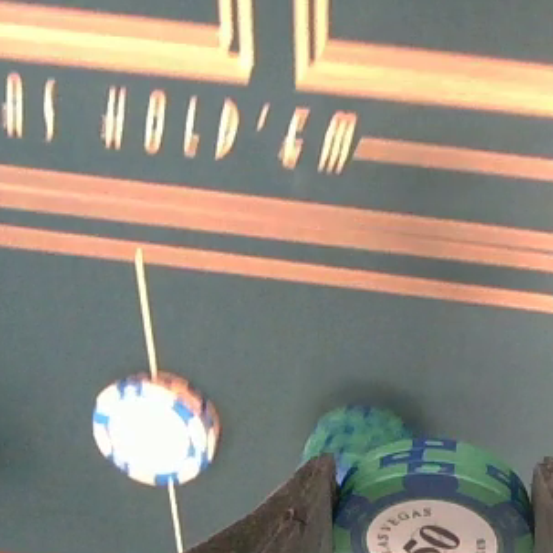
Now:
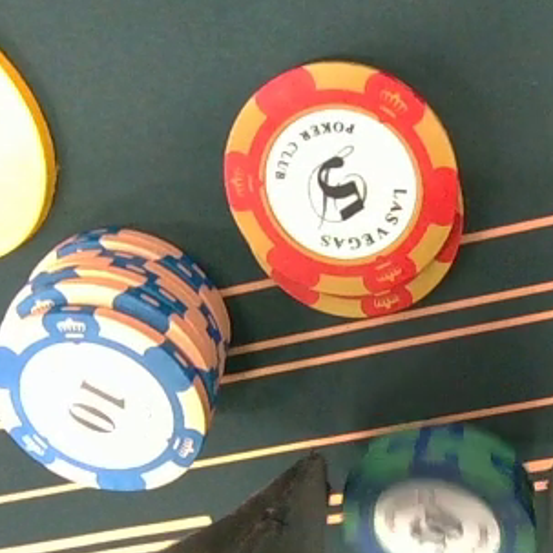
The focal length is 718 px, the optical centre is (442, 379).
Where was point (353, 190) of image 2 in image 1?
out of view
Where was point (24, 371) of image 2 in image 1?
out of view
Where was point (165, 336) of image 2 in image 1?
out of view
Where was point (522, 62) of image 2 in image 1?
out of view
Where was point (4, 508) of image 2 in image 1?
out of view
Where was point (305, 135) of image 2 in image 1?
out of view
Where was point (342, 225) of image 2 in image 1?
out of view
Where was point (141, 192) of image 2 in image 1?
out of view
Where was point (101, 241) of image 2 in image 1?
out of view
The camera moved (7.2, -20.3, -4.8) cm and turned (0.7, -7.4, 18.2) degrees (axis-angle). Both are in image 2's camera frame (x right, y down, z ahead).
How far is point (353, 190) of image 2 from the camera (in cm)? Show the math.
Same point in image 1: out of view, so can't triangulate
Depth ≈ 12.1 cm
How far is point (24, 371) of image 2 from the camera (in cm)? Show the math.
Same point in image 1: out of view, so can't triangulate
Depth ≈ 12.8 cm
